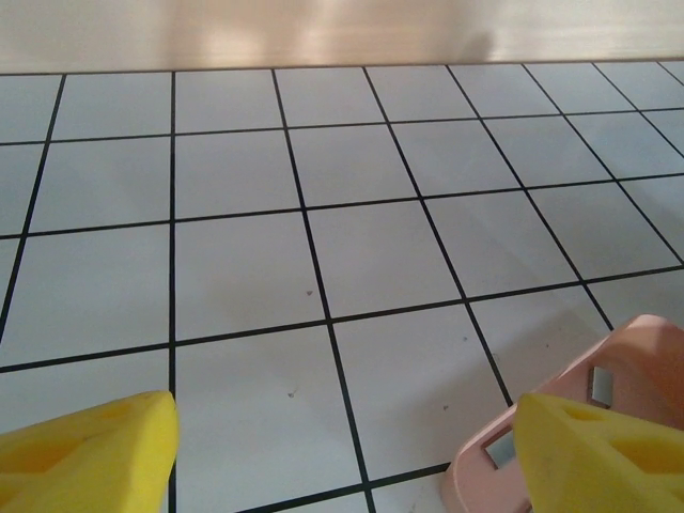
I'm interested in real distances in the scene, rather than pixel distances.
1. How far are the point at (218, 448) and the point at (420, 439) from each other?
11.4 cm.
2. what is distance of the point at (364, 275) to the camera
30.6 cm.
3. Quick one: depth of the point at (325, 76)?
44.5 cm.
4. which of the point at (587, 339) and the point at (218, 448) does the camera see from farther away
The point at (587, 339).
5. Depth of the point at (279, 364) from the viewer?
26.1 cm.
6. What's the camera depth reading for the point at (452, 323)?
29.1 cm.
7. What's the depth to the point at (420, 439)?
24.4 cm.
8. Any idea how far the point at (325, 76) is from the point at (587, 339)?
34.7 cm.
